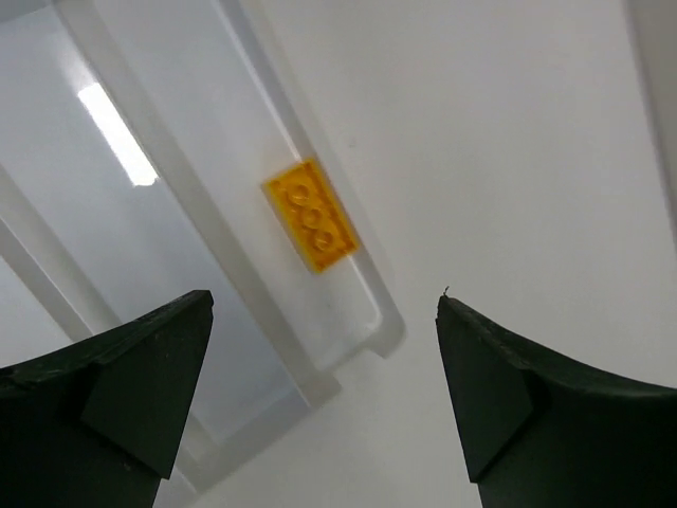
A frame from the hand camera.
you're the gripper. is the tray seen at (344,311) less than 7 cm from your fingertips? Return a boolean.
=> false
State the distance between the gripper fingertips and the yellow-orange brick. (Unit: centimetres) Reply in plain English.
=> 11.8 cm, roughly.
